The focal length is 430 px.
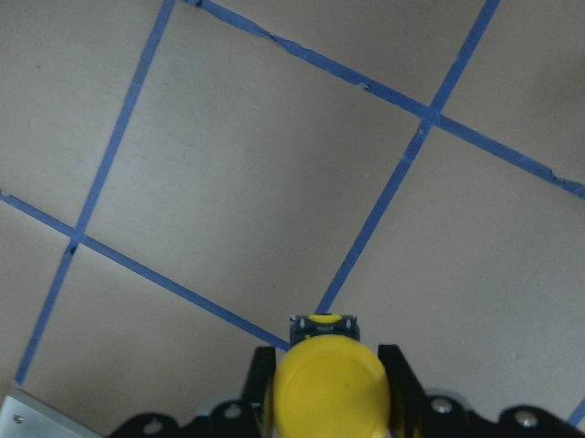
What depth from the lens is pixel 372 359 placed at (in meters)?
0.144

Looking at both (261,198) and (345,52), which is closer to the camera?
(345,52)

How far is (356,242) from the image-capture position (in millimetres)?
374

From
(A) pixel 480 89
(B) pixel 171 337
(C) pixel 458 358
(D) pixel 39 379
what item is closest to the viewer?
(A) pixel 480 89

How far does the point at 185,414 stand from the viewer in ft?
1.410

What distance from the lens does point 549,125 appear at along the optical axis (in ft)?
1.096

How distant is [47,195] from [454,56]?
0.387 m

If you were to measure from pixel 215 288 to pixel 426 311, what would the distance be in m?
0.193

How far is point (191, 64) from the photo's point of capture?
0.367 metres

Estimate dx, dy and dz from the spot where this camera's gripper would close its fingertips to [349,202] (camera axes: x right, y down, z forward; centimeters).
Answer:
(3.6, -7.2, 20.8)

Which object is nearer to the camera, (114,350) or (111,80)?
(111,80)

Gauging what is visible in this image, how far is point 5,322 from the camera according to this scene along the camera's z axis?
17.39 inches

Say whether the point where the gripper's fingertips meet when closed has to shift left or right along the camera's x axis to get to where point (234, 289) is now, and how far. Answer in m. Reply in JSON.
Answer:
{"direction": "left", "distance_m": 0.068}

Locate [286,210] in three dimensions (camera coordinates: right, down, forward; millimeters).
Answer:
(-7, -8, 378)

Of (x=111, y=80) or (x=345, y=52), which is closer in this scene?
(x=345, y=52)

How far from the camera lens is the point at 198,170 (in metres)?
0.383

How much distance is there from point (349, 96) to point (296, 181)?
0.084 metres

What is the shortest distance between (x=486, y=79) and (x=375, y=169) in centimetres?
11.0

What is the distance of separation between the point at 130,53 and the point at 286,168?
0.171m

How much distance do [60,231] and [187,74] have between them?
19.8cm

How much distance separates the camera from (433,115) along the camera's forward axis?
1.135 feet

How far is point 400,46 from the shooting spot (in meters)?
0.340

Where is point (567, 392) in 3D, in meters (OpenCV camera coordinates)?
(0.239, 0.152, 0.369)

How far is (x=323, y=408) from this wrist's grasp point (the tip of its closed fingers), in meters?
0.023

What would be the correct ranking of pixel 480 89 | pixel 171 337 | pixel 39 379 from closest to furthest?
pixel 480 89, pixel 171 337, pixel 39 379

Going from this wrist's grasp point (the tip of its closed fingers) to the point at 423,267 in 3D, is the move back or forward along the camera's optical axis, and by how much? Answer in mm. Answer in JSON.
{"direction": "forward", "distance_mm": 209}

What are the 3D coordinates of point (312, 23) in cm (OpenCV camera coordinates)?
(1.4, -16.0, 34.7)
